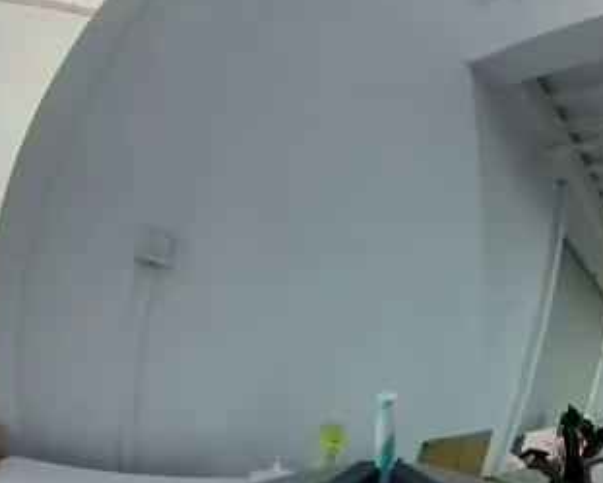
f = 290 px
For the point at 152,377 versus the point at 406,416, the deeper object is the point at 406,416.
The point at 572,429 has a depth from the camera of 1519 mm.
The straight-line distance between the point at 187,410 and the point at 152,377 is 116 mm.
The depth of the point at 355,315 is 850 mm.
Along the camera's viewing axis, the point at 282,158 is 794 mm out.
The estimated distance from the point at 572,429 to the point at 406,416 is 2339 mm.
